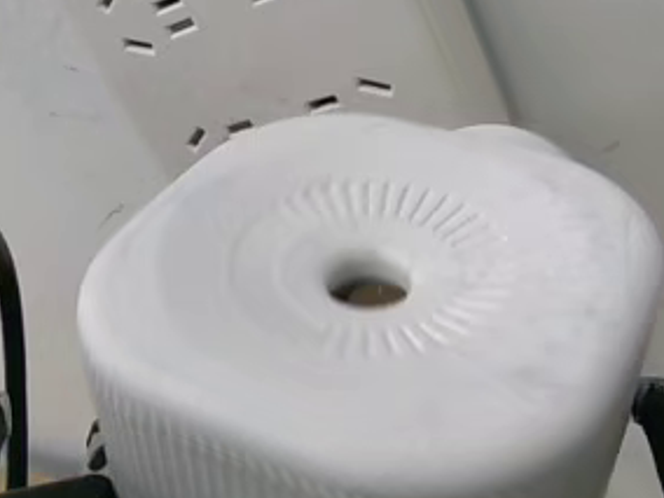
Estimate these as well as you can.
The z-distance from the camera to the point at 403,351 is 0.086 m.
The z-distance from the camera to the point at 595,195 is 0.104 m.
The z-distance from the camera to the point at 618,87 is 0.215 m.
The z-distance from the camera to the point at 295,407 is 0.080 m.
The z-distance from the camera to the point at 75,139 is 0.321 m.
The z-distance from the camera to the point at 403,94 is 0.206 m.
